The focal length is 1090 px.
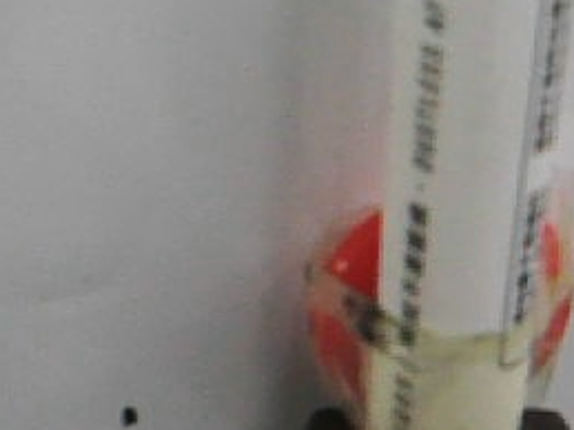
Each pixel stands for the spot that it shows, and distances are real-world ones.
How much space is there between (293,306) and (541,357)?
28mm

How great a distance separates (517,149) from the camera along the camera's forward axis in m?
0.09

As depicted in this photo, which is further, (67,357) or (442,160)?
(67,357)

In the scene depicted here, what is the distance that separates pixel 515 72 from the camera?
0.09 m

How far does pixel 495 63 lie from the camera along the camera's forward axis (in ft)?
0.28

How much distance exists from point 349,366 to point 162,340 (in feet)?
0.07

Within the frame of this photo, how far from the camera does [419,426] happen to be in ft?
0.33

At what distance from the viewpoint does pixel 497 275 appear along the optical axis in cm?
9.4

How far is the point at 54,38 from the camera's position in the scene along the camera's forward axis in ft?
0.35

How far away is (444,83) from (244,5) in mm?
27

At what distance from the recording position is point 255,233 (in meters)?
0.12

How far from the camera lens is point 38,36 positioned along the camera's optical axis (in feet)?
0.34

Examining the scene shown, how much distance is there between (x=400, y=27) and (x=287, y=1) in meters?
0.02

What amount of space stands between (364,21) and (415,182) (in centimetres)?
2.4

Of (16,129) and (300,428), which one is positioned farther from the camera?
(300,428)

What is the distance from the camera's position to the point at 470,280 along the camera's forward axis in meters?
0.09

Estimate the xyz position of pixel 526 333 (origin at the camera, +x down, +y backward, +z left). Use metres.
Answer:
(0.011, -0.099, -0.022)

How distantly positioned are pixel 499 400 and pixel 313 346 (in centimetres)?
3.1

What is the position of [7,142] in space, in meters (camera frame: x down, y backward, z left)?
(-0.007, -0.109, 0.026)

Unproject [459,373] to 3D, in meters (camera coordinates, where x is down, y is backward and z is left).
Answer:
(0.014, -0.098, -0.015)
